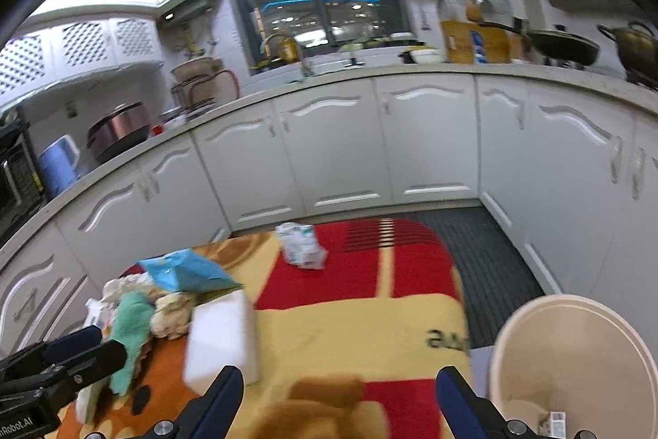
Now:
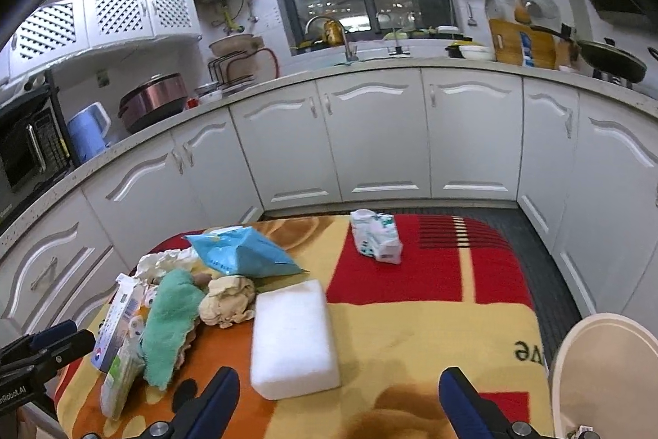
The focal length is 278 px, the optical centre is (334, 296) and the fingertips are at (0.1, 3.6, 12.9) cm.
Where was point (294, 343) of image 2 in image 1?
[217, 346]
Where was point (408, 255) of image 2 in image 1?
[332, 260]
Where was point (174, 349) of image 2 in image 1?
[131, 360]
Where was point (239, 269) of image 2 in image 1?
[180, 286]
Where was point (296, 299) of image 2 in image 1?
[222, 308]
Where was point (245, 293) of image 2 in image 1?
[186, 307]
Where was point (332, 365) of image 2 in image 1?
[250, 363]
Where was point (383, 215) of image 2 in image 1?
[303, 226]
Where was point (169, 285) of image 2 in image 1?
[126, 305]
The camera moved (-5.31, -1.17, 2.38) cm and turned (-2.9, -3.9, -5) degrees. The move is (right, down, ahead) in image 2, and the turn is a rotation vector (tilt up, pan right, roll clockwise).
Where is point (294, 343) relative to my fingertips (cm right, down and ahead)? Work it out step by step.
Same point in image 1: (217, 346)
Lens distortion: too large to triangulate
Depth ≈ 18.7 cm
Right of the camera = (x - centre x) × depth / focal length = (294 - 334) × 18.7 / 278 = -2.7 cm
Down from the camera = (y - centre y) × depth / focal length = (343 - 296) × 18.7 / 278 = 3.2 cm
Offset = (right, down, depth) - fingertips = (-2.7, 3.2, 18.7) - (0.1, 3.6, 12.9) = (-2.8, -0.4, 5.8) cm
Between the fingers? no
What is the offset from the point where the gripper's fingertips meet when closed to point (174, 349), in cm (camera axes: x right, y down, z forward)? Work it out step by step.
Same point in image 1: (131, 360)
Lens distortion: too large to triangulate
Depth ≈ 21.5 cm
Right of the camera ≈ -14.3 cm
Down from the camera ≈ 4.7 cm
Offset = (right, down, depth) - fingertips = (-14.3, 4.7, 21.5) - (0.1, 3.6, 12.9) = (-14.4, 1.1, 8.6) cm
Between the fingers? no
